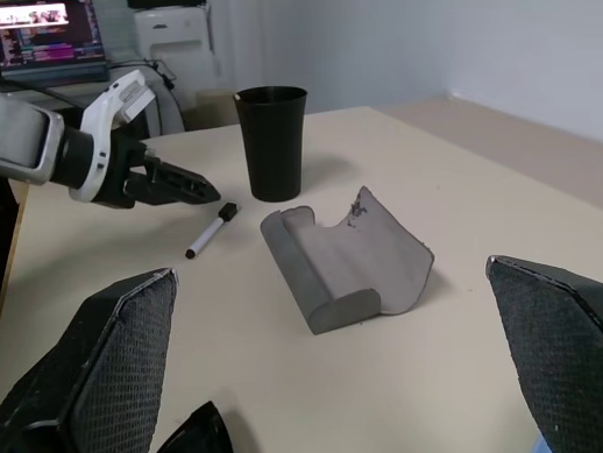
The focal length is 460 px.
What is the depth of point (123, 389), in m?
0.071
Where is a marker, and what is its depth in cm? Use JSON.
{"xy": [228, 211], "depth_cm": 50.0}
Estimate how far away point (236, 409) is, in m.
0.283
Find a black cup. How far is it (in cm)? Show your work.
Location: (270, 185)
Opposite edges: (245, 144), (300, 144)
Size in pixels = 300 - 245 = 55 px
Actual size ~ 6.2 cm
Depth = focal length * actual size / size in pixels = 460 * 6.2 / 55 = 51.9 cm
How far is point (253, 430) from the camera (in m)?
0.269
